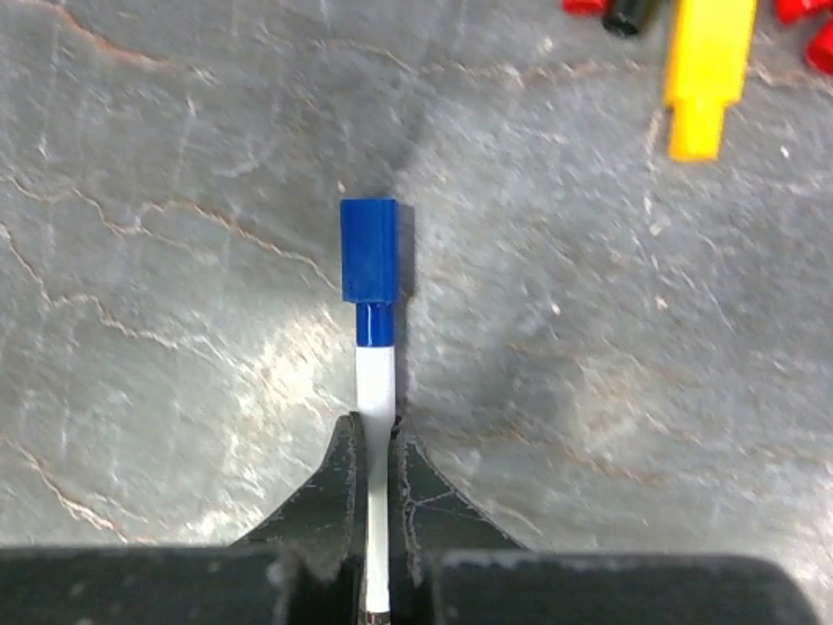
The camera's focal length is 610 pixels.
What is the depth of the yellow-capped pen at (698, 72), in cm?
10.8
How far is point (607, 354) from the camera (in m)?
0.141
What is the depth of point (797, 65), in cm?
12.4
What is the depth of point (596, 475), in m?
0.145
